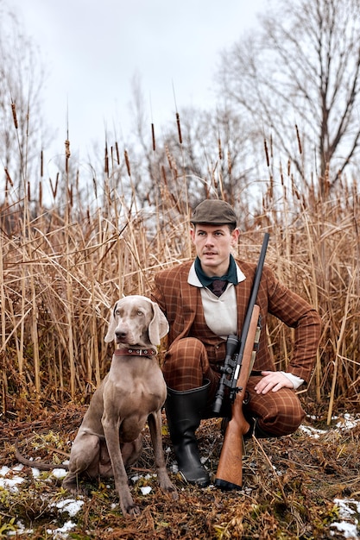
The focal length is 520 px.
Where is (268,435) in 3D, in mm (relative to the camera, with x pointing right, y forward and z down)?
(529, 3104, 984)

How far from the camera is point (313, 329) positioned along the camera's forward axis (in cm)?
327

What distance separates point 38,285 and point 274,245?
1999mm

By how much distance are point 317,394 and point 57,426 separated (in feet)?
6.67

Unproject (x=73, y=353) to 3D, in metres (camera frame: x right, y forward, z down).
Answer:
(-0.85, 4.17, 0.67)

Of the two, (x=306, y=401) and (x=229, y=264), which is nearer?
(x=229, y=264)

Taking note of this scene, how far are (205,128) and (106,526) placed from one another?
867 inches

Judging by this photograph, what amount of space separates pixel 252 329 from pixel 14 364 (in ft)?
6.76

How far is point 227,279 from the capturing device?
3.24 m

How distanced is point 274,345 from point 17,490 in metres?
2.54

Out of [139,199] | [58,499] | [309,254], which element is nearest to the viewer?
[58,499]

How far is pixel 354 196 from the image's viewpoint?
4109 millimetres

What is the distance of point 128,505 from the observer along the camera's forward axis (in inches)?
97.2

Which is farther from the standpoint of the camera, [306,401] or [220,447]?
[306,401]

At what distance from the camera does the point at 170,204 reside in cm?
476

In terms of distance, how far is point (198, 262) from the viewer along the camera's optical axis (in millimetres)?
3305

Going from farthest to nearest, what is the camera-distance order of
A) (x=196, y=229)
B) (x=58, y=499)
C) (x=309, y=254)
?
(x=309, y=254), (x=196, y=229), (x=58, y=499)

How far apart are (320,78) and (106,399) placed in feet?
64.6

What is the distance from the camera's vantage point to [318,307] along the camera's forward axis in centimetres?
423

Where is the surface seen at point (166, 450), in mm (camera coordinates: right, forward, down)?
(-87, 3266, 1133)

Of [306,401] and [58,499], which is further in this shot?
[306,401]

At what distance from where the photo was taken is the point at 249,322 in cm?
305

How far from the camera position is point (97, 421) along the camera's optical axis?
9.03ft
